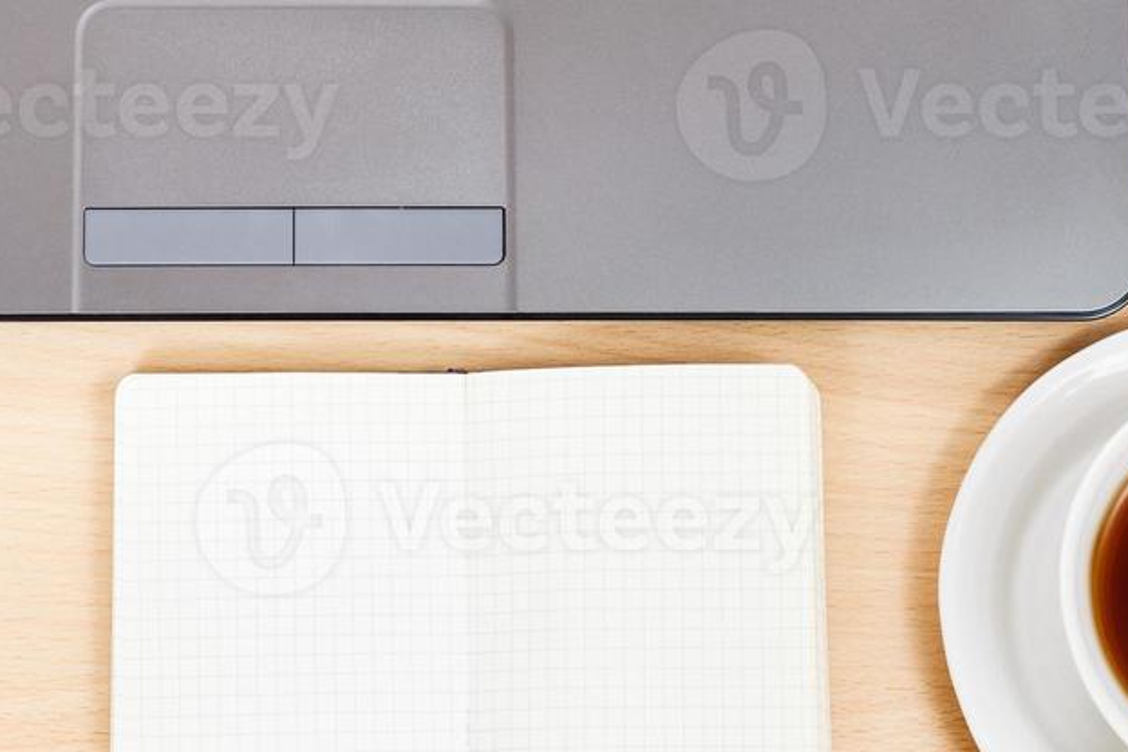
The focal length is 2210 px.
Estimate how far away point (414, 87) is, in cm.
58.2
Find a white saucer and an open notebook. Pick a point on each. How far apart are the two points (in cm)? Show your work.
White saucer: pixel (1034, 653), depth ≈ 55.8 cm
Open notebook: pixel (470, 649), depth ≈ 57.1 cm
Gap across the image ≈ 14.2 cm
Depth gap = 57.1 - 55.8 = 1.3 cm
Distance = √(gap across the image² + depth gap²) = √(14.2² + 1.3²) = 14.3 cm
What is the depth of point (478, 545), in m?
0.574
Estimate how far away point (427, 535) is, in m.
0.574
